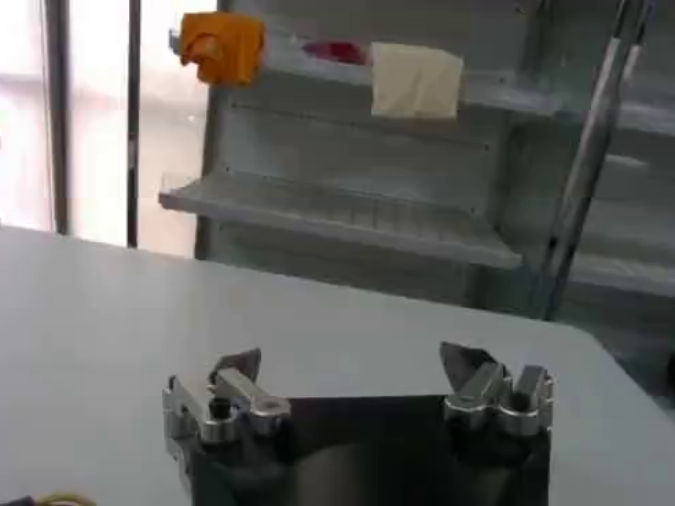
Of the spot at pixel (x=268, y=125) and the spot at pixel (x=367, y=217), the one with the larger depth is the spot at pixel (x=268, y=125).
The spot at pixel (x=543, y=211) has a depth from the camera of one thousand one hundred sixty-one millimetres.
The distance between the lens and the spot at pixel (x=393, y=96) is one thousand twenty-four millimetres.
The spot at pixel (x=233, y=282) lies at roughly five hundred forty-three millimetres from the camera.
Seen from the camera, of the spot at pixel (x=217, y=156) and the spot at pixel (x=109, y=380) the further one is the spot at pixel (x=217, y=156).
